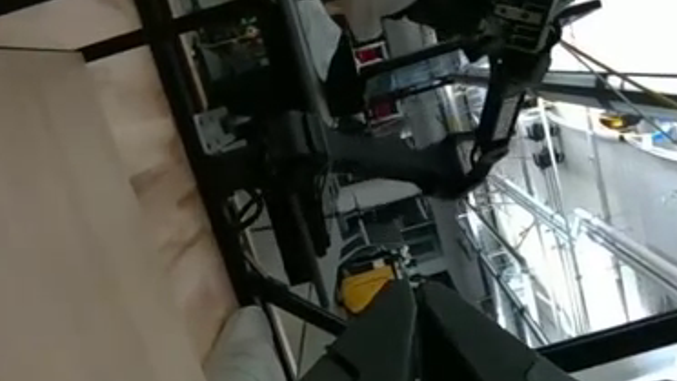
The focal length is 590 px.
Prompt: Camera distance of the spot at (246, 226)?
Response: Approx. 82 cm

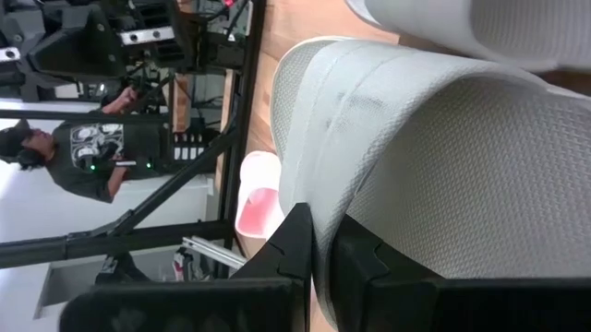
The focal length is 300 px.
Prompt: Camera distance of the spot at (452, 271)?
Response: Approx. 12 cm

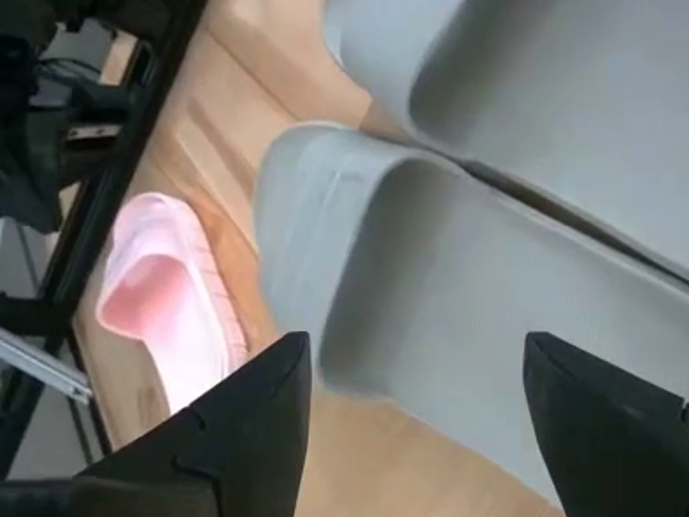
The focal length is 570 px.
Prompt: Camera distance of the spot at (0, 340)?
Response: Approx. 62 cm

